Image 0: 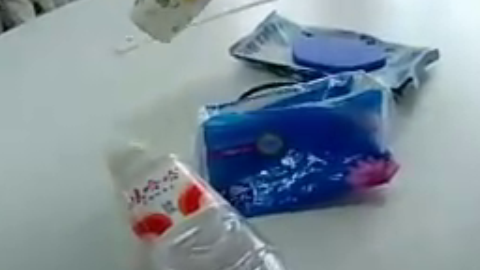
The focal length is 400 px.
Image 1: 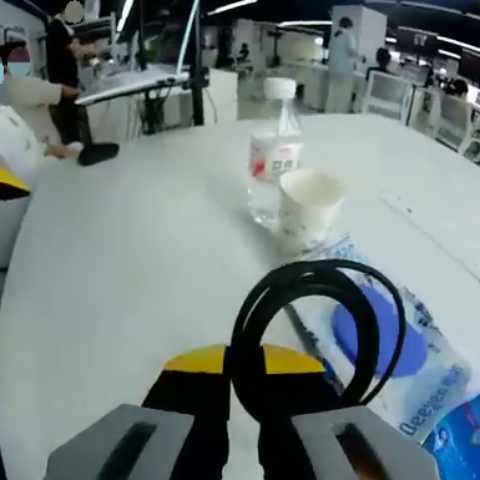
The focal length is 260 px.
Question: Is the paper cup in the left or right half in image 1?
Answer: Right

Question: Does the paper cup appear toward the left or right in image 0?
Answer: Left

